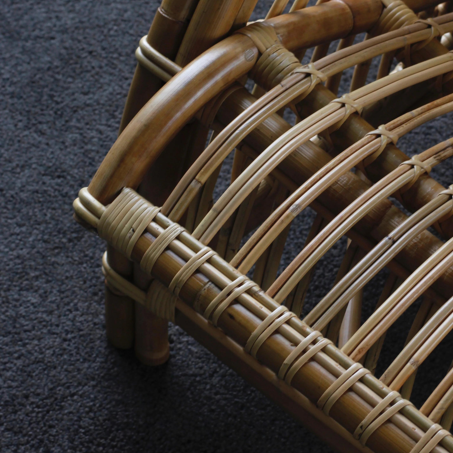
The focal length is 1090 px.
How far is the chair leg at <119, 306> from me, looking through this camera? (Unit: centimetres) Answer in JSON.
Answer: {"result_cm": 130.0}
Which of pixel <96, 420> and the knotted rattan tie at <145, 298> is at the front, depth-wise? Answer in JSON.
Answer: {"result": "knotted rattan tie at <145, 298>"}
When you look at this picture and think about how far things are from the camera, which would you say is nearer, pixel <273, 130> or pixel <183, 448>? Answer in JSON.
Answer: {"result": "pixel <273, 130>"}
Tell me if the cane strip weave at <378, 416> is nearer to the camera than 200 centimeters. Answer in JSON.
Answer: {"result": true}
